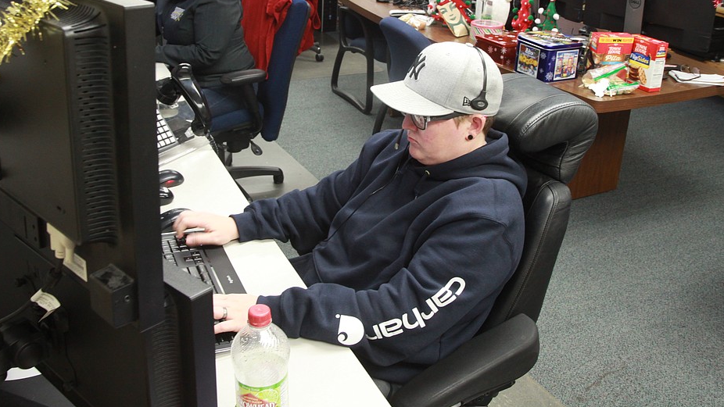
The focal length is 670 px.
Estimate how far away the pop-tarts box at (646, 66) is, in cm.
276.8
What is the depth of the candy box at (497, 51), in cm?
308.4
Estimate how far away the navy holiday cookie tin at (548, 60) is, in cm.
283.4
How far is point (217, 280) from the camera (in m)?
1.368
